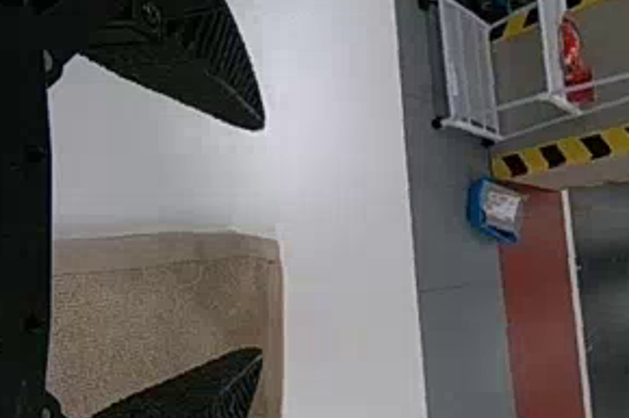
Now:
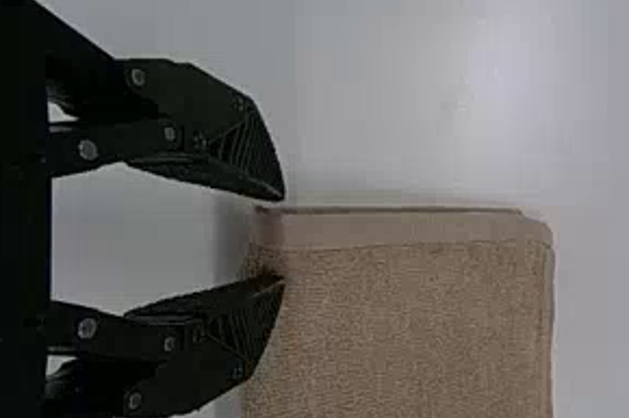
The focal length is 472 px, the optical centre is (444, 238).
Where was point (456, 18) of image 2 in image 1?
out of view
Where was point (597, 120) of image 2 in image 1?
[298, 63]
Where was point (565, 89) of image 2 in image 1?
[262, 30]
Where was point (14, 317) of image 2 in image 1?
on the gripper
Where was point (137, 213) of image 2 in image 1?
out of view
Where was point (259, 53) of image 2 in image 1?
out of view
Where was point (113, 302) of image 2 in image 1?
out of view
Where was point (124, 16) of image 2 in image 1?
out of view
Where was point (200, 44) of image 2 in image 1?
out of view
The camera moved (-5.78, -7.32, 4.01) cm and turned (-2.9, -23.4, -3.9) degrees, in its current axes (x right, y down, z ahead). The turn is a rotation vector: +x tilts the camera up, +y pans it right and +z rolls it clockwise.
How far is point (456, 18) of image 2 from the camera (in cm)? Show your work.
Match in image 1: out of view, so can't triangulate
Depth by eye: about 27.1 cm
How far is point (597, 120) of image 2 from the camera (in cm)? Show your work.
Match in image 1: (298, 63)
Lens distortion: small
Without the rotation = (298, 63) rotated by (2.9, 23.4, 3.9) degrees = (507, 39)
Disparity in x = 507 - 597 = -90 px
Pixels from centre = 507 - 444 = 63 px
Depth = (focal length * move right - pixels from centre * move ahead) / disparity = (472 * (-5.78) - 63 * 4.01) / (-90) = (-2728.16 - 252.63) / (-90) = -2980.79 / (-90) = 33.1 cm
